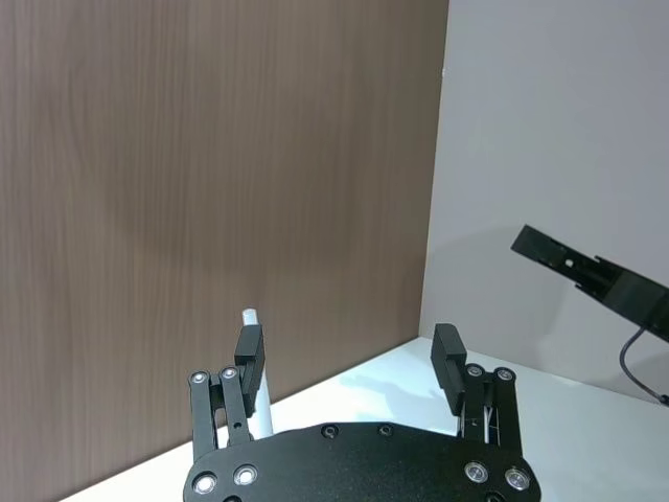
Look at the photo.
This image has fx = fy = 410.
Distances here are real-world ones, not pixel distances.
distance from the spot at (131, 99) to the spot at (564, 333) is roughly 0.722 metres
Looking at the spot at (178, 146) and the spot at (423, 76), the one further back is the spot at (423, 76).
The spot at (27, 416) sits 0.328 metres from the camera.
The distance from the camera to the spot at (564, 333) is 0.704 metres.
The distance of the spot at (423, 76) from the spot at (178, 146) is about 0.471 metres.
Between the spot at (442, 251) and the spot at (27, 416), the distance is 0.677 metres.
